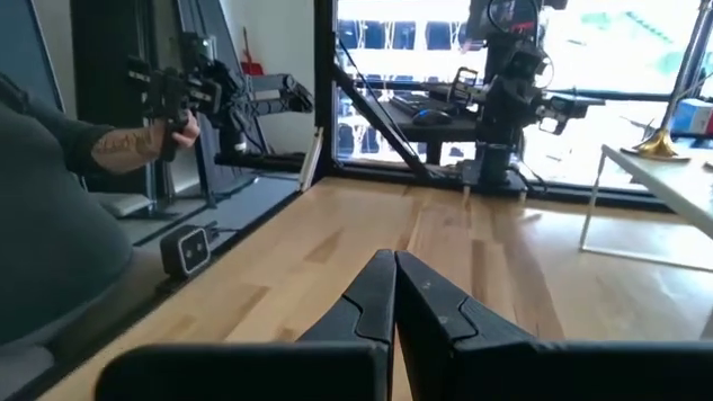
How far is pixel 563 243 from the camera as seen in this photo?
0.54 meters

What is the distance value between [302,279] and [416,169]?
16.33 inches

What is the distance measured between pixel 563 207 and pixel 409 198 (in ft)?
0.94

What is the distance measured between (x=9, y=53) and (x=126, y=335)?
2.07 meters

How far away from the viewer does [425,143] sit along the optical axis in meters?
1.16

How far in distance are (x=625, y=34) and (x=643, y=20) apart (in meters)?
0.14

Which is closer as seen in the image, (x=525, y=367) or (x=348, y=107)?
(x=525, y=367)

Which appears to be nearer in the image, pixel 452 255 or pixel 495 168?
pixel 452 255

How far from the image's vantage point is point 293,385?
36 millimetres

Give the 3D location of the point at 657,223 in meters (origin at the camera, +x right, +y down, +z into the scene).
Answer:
(0.520, 0.040, 0.614)

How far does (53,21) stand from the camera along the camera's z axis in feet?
7.21

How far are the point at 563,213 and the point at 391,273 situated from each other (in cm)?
67.1

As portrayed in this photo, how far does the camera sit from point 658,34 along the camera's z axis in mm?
2744

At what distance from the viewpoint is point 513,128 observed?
2.218ft

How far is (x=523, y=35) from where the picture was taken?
1.911 ft

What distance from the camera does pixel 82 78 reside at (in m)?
2.40

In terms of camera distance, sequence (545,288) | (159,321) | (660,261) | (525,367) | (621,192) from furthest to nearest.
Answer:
(621,192) → (660,261) → (545,288) → (159,321) → (525,367)

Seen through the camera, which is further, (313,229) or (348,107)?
(348,107)

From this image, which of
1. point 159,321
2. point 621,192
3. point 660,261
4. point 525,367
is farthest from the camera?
point 621,192

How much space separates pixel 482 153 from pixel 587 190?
0.22m

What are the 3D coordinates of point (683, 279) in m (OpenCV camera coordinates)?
(0.414, 0.101, 0.448)

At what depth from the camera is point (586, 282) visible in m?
0.44

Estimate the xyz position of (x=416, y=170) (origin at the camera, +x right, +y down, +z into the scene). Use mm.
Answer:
(127, -63, 771)
